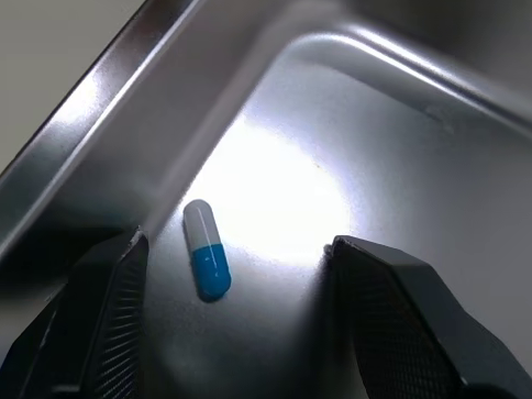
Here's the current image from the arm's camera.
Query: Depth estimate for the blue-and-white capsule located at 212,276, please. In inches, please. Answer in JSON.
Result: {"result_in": 3.8}
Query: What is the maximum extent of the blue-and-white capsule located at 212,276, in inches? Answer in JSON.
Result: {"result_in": 0.9}
